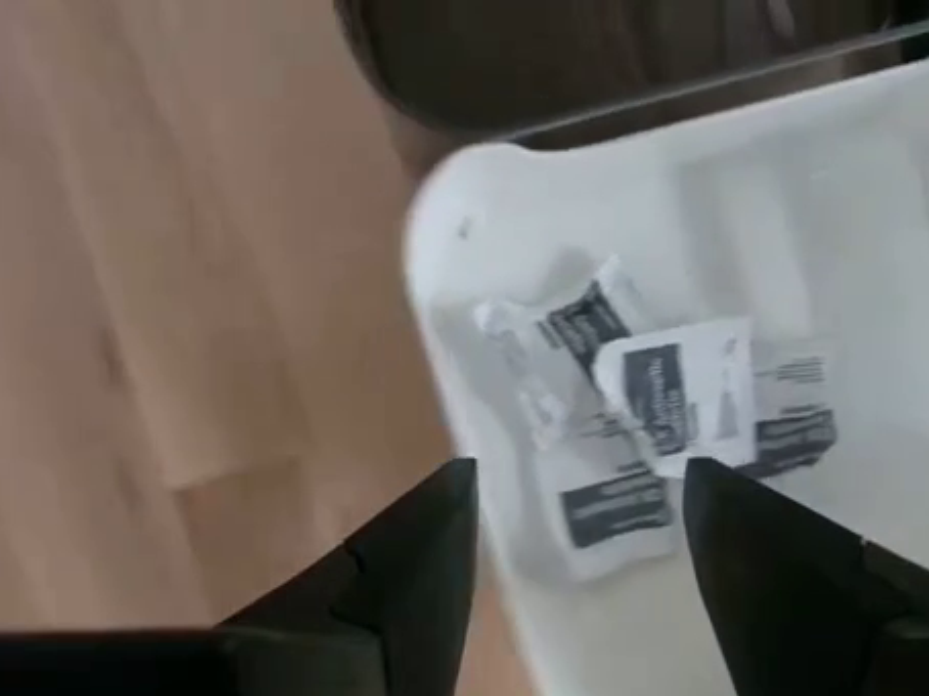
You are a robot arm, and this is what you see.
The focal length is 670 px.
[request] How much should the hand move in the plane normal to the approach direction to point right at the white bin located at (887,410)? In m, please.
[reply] 0.115 meters right, 0.039 meters down
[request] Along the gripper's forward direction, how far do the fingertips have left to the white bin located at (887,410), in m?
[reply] Roughly 0.119 meters
